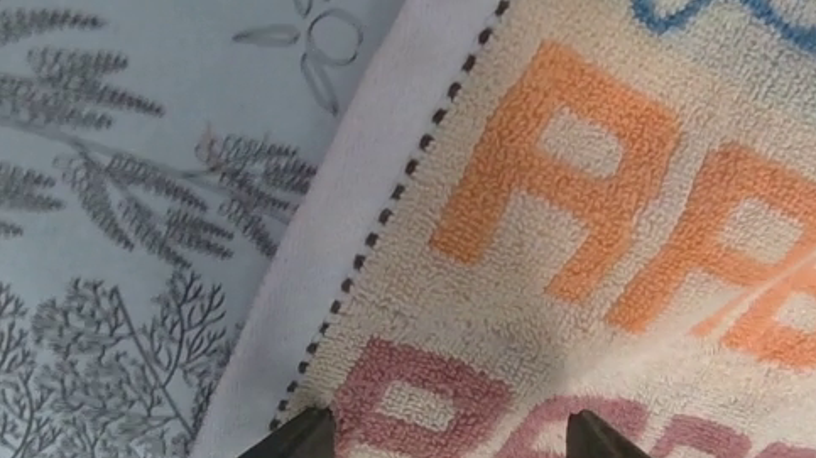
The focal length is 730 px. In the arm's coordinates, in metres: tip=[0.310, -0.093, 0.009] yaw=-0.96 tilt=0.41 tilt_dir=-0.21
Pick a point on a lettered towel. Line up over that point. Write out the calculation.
Lettered towel: at (771, 227)
Where the gripper would land: (438, 405)
Error right in the picture ≈ 0.074 m
Error up in the picture ≈ 0.031 m
Picture right, in the arm's axes = (cos(yaw), sin(yaw)) = (cos(-0.96), sin(-0.96)) = (0.574, -0.819)
Picture up, in the arm's axes = (-sin(yaw), cos(yaw)) = (0.819, 0.574)
Move = error right * picture right + error up * picture up = 0.074 * (0.574, -0.819) + 0.031 * (0.819, 0.574) = (0.068, -0.043) m
New position = tip + move = (0.310, -0.093) + (0.068, -0.043) = (0.378, -0.136) m
Length of the move = sqrt(0.068^2 + (-0.043)^2) = 0.080 m
Already lined up (within 0.02 m)? 0.080 >= 0.02, so no
